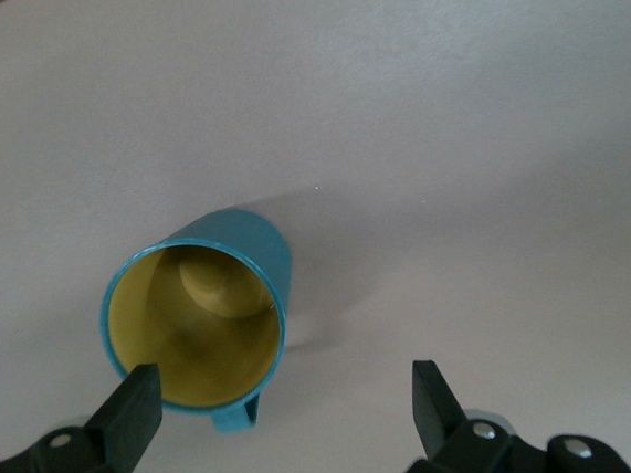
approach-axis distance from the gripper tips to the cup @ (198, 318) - 10.0cm
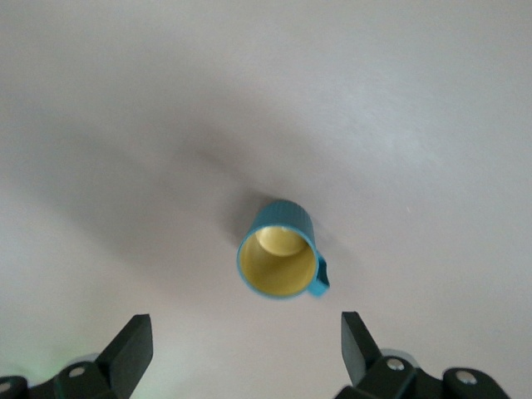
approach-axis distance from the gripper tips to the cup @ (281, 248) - 23.6cm
